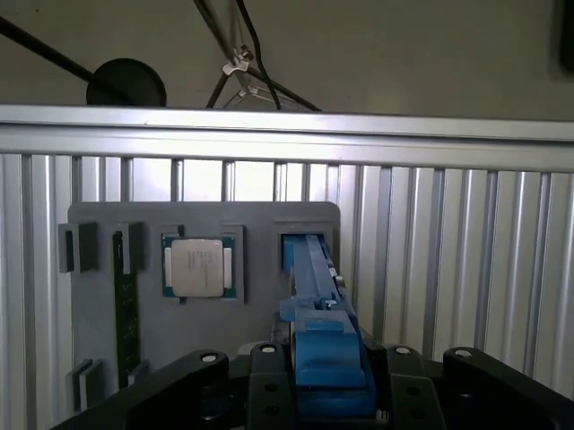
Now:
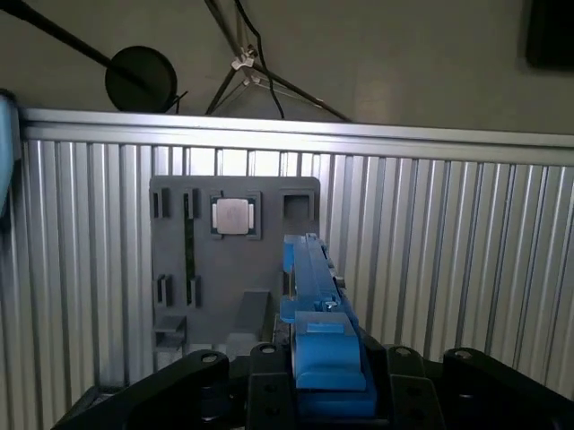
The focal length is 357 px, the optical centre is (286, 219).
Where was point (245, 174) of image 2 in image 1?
[219, 198]
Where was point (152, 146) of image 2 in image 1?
[75, 156]
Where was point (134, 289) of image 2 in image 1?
[46, 383]
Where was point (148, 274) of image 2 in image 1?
[67, 358]
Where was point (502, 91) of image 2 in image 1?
[534, 101]
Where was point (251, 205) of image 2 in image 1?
[227, 250]
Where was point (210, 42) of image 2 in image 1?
[203, 53]
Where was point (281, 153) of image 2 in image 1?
[275, 165]
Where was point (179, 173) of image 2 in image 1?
[117, 198]
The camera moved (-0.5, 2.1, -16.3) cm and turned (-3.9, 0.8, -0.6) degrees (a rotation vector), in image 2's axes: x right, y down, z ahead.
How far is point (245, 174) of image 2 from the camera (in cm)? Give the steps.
Match in image 1: (219, 198)
Lens distortion: small
Corrected for the turn = (219, 198) rotated by (3.9, -0.8, 0.6) degrees = (214, 173)
Shift in x = 214 − 245 = -31 px
Pixels from centre = 214 − 286 = -72 px
Depth = (focal length × move right − pixels from centre × move ahead) ÷ shift = (357 × (-0.5) − (-72) × (-16.3)) ÷ (-31) = (-178.5 − 1173.6) ÷ (-31) = -1352.1 ÷ (-31) = 43.6 cm
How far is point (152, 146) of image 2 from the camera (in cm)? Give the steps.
Match in image 1: (75, 156)
Lens distortion: small
Corrected for the turn = (75, 156) rotated by (3.9, -0.8, 0.6) degrees = (66, 128)
Shift in x = 66 − 152 = -86 px
Pixels from centre = 66 − 286 = -220 px
Depth = (focal length × move right − pixels from centre × move ahead) ÷ shift = (357 × (-0.5) − (-220) × (-16.3)) ÷ (-86) = (-178.5 − 3586) ÷ (-86) = -3764.5 ÷ (-86) = 43.8 cm
